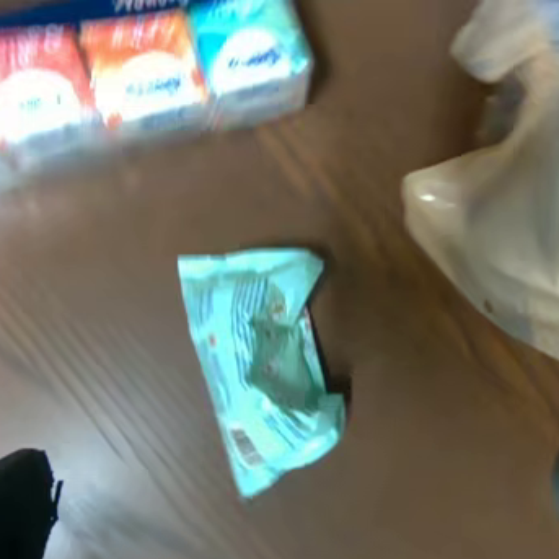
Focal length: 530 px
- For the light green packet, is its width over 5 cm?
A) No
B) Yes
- B
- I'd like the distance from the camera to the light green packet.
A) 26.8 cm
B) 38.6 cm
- A
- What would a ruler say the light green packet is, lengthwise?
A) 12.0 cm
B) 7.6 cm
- A
